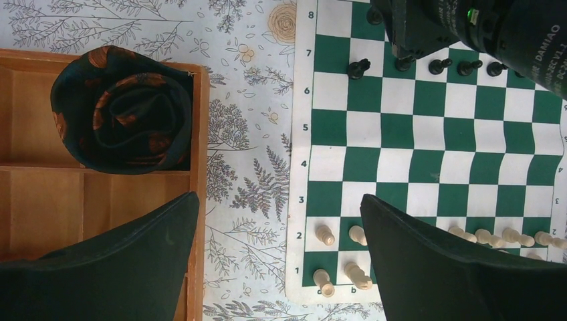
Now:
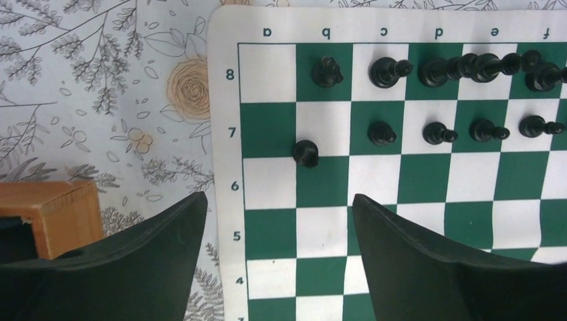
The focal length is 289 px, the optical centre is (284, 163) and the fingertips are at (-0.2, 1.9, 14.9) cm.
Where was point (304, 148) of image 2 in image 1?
[356, 65]
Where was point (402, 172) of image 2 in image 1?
[415, 92]
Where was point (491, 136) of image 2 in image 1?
[472, 68]
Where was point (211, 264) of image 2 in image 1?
[283, 150]
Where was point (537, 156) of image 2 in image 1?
[499, 90]
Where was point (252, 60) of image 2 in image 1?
[325, 7]
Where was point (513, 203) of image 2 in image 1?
[487, 122]
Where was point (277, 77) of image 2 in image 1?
[340, 20]
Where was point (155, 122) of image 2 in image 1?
[257, 41]
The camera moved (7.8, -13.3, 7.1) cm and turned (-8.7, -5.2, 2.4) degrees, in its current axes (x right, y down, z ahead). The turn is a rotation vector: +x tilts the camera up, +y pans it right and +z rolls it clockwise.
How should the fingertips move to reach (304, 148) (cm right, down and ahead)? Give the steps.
Same point in image 1: (356, 65)
Lens distortion: small
With the camera's turn undone = (356, 65) rotated by (8.7, 5.2, -2.4) degrees = (385, 5)
Disparity in y = 5 - 148 = -143 px
Pixels from centre = 5 - 163 = -158 px
Depth = (focal length * move down - pixels from centre * move ahead) / disparity = (289 * (-13.3) - (-158) * 7.1) / (-143) = (-3843.7 - (-1121.8)) / (-143) = -2721.9 / (-143) = 19.0 cm
Right of the camera = (x - centre x) * depth / focal length = (304 - 284) * 19.0 / 289 = 1.3 cm
Down from the camera = (y - centre y) * depth / focal length = (148 - 163) * 19.0 / 289 = -1.0 cm
From the fingertips = (right, down, depth) - fingertips = (1.3, -1.0, 19.0) - (-0.2, 1.9, 14.9) = (1.5, -2.9, 4.1) cm
Between the fingers? no
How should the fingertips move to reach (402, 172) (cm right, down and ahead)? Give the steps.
Same point in image 1: (415, 92)
Lens distortion: small
With the camera's turn undone = (415, 92) rotated by (8.7, 5.2, -2.4) degrees = (452, 32)
Disparity in y = 32 - 172 = -140 px
Pixels from centre = 32 - 163 = -131 px
Depth = (focal length * move down - pixels from centre * move ahead) / disparity = (289 * (-13.3) - (-131) * 7.1) / (-140) = (-3843.7 - (-930.1)) / (-140) = -2913.6 / (-140) = 20.8 cm
Right of the camera = (x - centre x) * depth / focal length = (402 - 284) * 20.8 / 289 = 8.5 cm
Down from the camera = (y - centre y) * depth / focal length = (172 - 163) * 20.8 / 289 = 0.6 cm
From the fingertips = (right, down, depth) - fingertips = (8.5, 0.6, 20.8) - (-0.2, 1.9, 14.9) = (8.7, -1.3, 5.9) cm
Between the fingers? no
